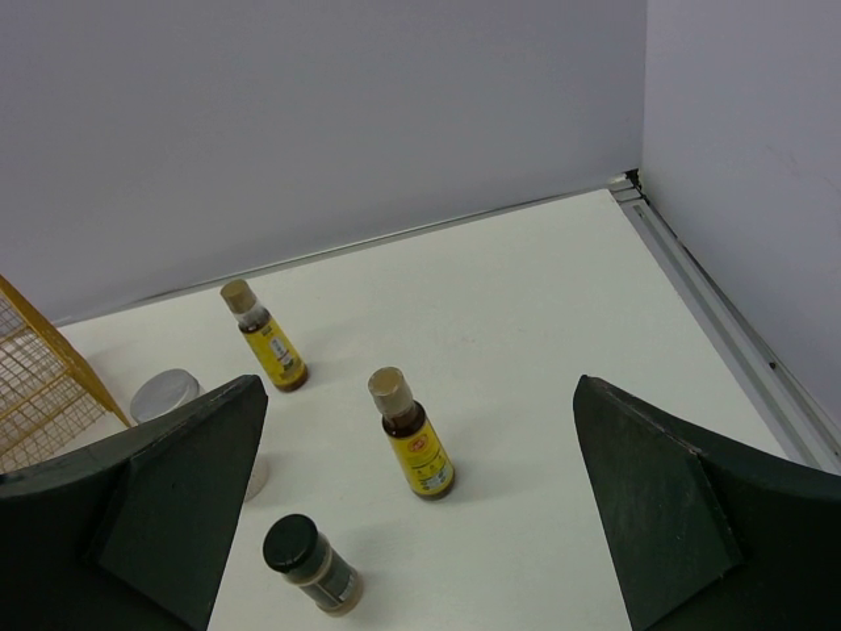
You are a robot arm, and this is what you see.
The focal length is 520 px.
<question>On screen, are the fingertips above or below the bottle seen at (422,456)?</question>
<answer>Above.</answer>
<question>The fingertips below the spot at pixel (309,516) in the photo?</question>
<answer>No.</answer>
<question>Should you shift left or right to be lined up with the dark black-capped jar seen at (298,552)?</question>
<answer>Left.</answer>
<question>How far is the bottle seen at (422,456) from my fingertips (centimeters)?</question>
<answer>~28.8 centimeters.</answer>
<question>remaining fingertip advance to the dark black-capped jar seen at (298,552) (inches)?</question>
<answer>~1.0 inches.</answer>
